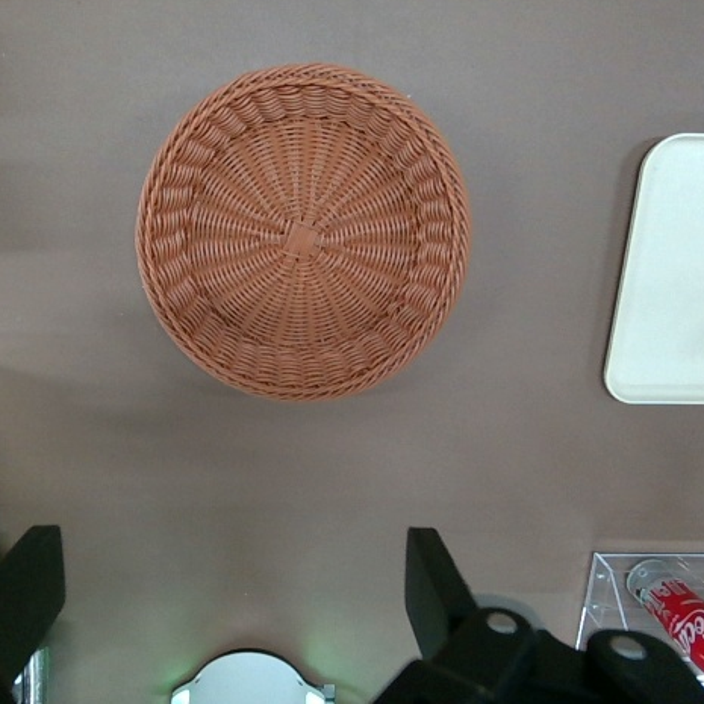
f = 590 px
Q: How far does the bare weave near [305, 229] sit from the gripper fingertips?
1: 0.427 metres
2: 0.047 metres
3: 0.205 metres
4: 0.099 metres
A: 1
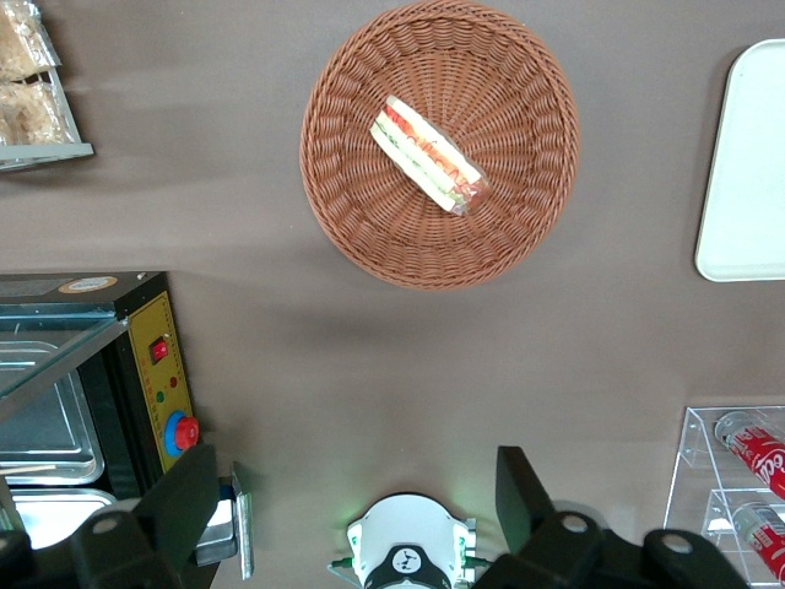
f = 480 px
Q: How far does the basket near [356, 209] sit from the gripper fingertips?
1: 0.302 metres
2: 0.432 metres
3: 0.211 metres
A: 2
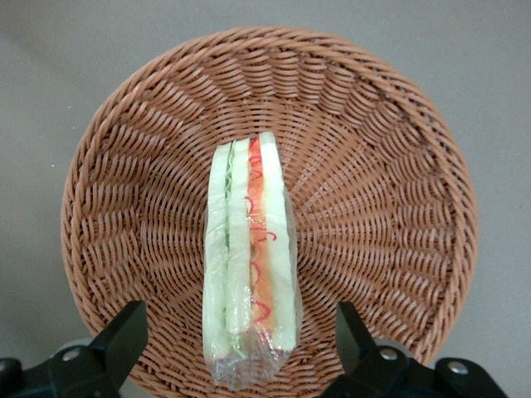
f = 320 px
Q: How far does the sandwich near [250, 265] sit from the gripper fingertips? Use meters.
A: 0.022 metres
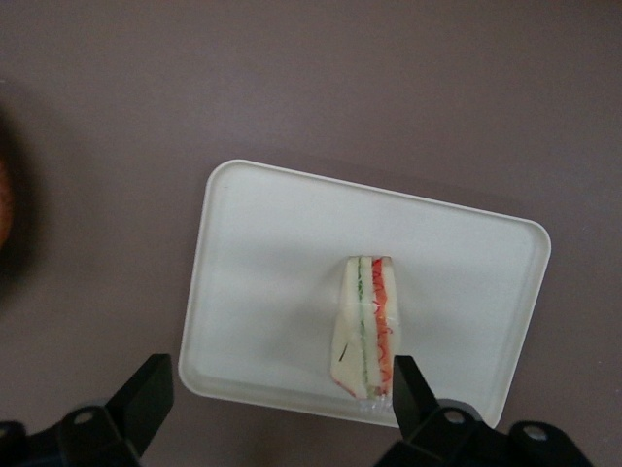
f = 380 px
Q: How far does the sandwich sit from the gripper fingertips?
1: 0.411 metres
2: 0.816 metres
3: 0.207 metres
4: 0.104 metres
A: 3
